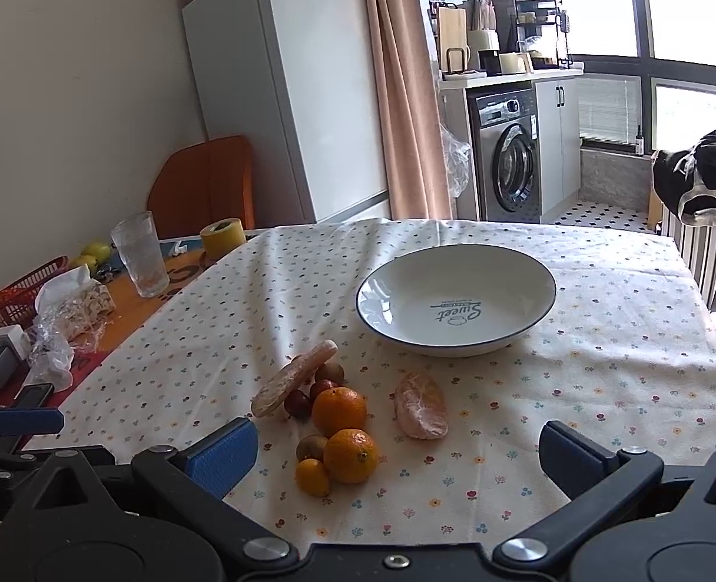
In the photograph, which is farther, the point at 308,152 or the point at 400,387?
the point at 308,152

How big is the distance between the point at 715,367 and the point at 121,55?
1.70m

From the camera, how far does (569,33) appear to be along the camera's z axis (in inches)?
90.25

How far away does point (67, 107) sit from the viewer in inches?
43.85

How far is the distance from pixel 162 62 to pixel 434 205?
3.719 ft

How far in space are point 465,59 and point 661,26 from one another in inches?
56.06

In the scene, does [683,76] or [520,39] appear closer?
[683,76]

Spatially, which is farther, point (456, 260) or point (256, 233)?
point (256, 233)

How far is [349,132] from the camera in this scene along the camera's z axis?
130.3 cm

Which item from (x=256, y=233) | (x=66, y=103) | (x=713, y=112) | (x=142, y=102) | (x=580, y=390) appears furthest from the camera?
(x=713, y=112)

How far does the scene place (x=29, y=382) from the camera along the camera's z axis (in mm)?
510

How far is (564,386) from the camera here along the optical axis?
13.22 inches

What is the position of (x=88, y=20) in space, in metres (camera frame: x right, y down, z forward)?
(-0.929, -0.918, 1.062)

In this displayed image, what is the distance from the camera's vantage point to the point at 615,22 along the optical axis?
2.04m

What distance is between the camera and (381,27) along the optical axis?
48.75 inches

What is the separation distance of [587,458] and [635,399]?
0.903 ft

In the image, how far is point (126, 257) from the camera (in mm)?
650

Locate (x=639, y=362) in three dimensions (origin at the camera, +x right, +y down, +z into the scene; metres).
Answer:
(0.250, 0.061, 0.331)

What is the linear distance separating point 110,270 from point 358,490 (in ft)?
2.69

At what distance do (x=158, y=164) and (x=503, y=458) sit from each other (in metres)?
1.51

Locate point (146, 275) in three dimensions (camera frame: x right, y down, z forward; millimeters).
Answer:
(-354, -29, 673)

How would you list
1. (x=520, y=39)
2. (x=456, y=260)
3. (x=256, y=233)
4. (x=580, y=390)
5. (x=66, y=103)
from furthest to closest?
(x=520, y=39)
(x=66, y=103)
(x=256, y=233)
(x=456, y=260)
(x=580, y=390)

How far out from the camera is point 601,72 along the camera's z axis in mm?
2256
